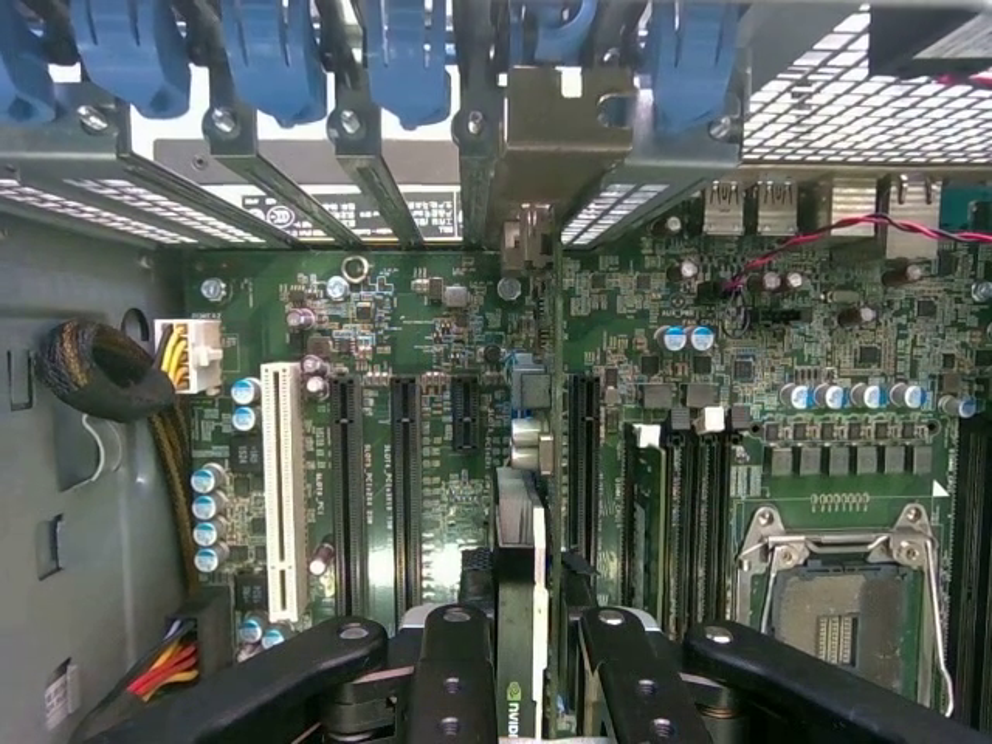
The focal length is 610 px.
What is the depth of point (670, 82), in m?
0.089
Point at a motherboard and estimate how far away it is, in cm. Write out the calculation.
Location: (746, 461)
Endpoints: (190, 408), (957, 463)
Size in the image = √((957 - 190)² + (463 - 408)²) = 769 px
True size ≈ 27.4 cm
Distance from the camera = focal length × true size / size in the image = 610 × 27.4 / 769 = 21.7 cm
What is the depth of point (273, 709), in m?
0.080
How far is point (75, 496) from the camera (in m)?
0.160
